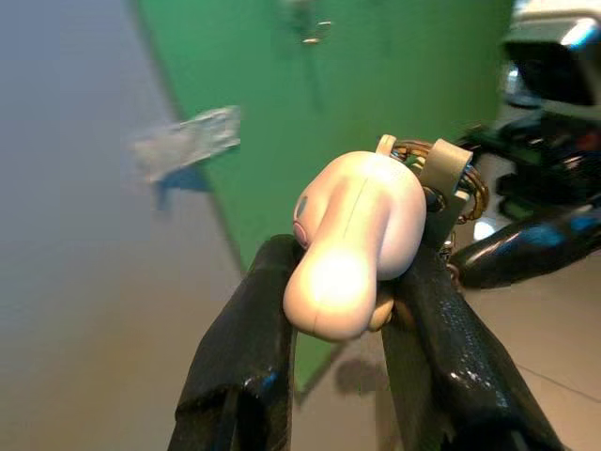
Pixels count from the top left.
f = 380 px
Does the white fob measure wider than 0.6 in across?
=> yep
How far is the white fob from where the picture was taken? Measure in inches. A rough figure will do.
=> Looks like 3 in.
